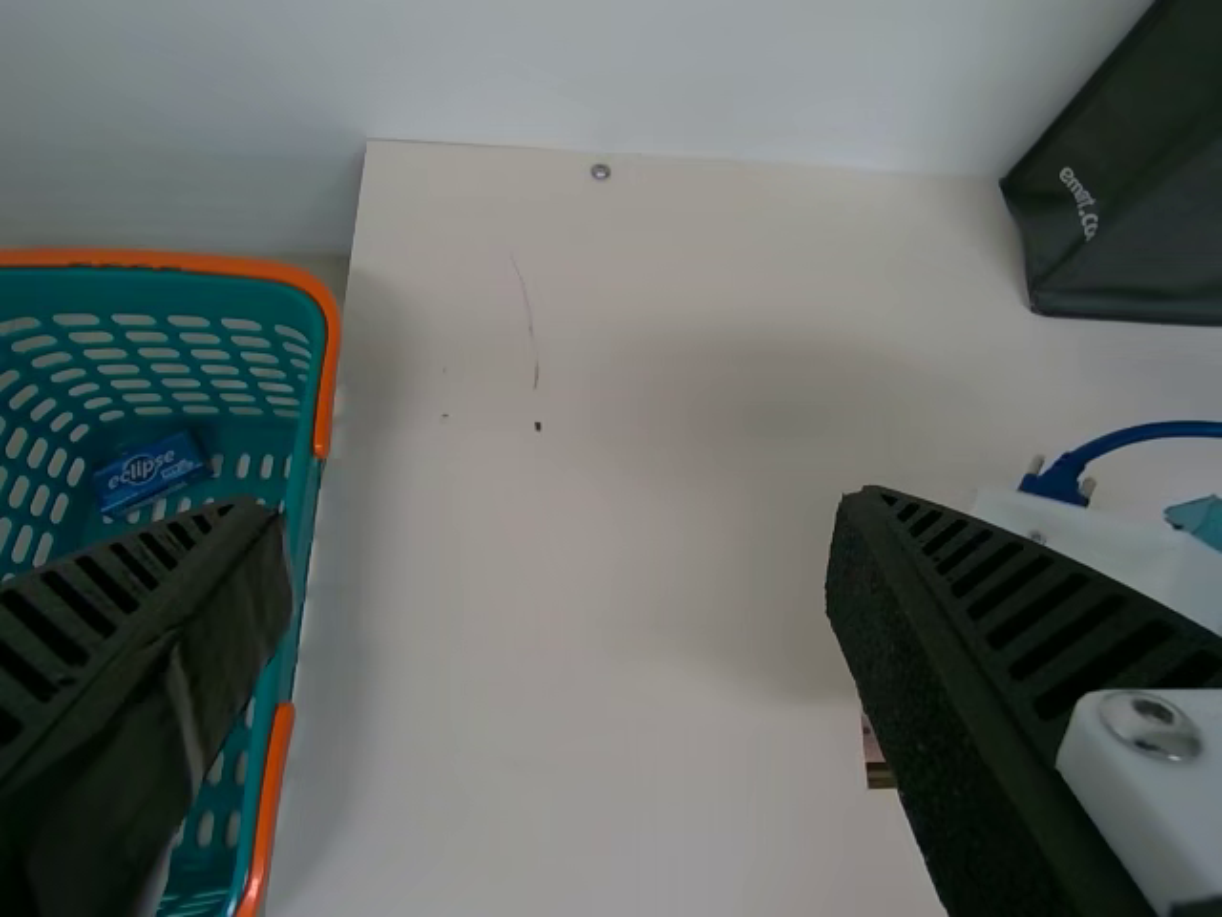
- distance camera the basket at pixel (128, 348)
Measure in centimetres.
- 49.6 cm
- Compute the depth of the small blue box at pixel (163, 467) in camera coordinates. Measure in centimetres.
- 55.5 cm
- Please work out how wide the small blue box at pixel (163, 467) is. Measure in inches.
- 1.5 in
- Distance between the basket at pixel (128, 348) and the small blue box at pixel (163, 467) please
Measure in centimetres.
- 10.1 cm
